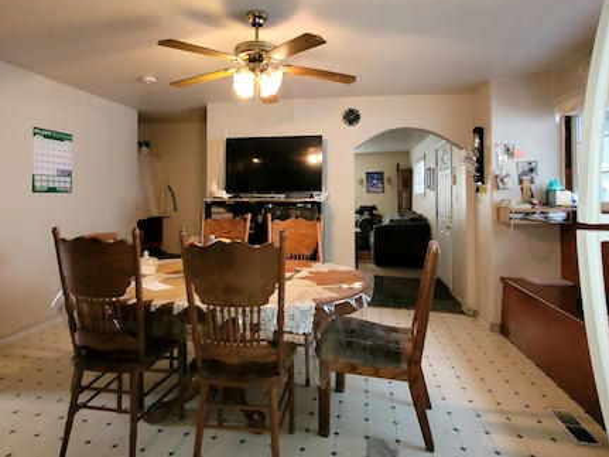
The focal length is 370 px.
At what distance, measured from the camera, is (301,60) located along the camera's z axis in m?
2.87

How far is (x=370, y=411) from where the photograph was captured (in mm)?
2361

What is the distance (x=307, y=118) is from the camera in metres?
4.11

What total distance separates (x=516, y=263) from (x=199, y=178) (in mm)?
4053

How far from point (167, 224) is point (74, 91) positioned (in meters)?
2.30

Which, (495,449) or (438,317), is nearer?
(495,449)

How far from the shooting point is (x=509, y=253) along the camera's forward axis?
3520 mm

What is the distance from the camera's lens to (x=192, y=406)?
2359 millimetres

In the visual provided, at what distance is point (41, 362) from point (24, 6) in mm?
2476

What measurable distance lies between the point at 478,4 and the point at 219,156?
3.10 m

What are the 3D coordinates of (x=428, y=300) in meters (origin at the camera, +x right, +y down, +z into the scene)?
(0.61, 0.34, 1.91)

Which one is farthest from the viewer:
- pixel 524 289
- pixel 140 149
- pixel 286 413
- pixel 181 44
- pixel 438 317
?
pixel 140 149

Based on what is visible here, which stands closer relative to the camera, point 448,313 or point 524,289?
point 524,289

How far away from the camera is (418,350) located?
198 centimetres

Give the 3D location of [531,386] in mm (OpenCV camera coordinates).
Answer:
(1478, 1007, 2606)

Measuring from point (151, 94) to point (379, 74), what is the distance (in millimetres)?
2416

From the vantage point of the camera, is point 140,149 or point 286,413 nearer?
point 286,413

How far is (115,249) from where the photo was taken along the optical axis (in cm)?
164

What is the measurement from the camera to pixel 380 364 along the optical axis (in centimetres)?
201

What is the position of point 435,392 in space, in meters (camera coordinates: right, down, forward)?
(0.83, 1.02, 2.54)

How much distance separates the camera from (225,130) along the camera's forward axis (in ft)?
14.0

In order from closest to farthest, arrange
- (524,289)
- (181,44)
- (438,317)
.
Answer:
(181,44), (524,289), (438,317)

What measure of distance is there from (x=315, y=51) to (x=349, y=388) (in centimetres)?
240
